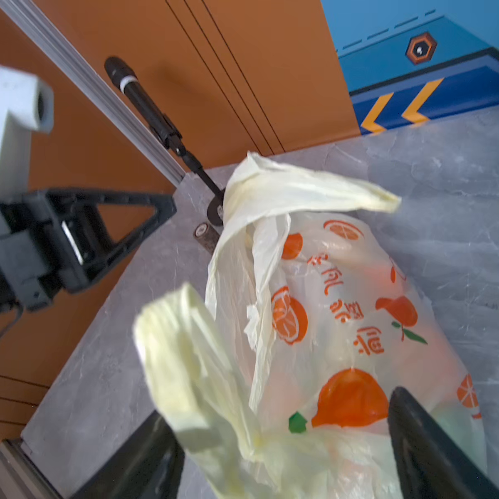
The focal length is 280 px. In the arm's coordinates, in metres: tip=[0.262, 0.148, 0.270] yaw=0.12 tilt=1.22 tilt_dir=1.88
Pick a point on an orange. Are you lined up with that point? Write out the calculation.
Orange: at (352, 401)
Where the gripper would land, going straight down: (374, 445)
Gap right in the image ≈ -0.010 m
Gap up in the image ≈ 0.024 m
Image right, in the arm's axes = (cos(yaw), sin(yaw)) = (cos(0.12), sin(0.12)) = (0.993, 0.120)
Image up, in the arm's axes = (-sin(yaw), cos(yaw)) = (-0.120, 0.993)
Move = gap right * image right + gap up * image up = -0.010 * (0.993, 0.120) + 0.024 * (-0.120, 0.993) = (-0.013, 0.023) m
New position = tip + move = (0.262, 0.148) + (-0.013, 0.023) = (0.249, 0.171) m
Length of the move = sqrt((-0.013)^2 + 0.023^2) = 0.026 m
Lined up (within 0.02 m)? 0.026 >= 0.02, so no
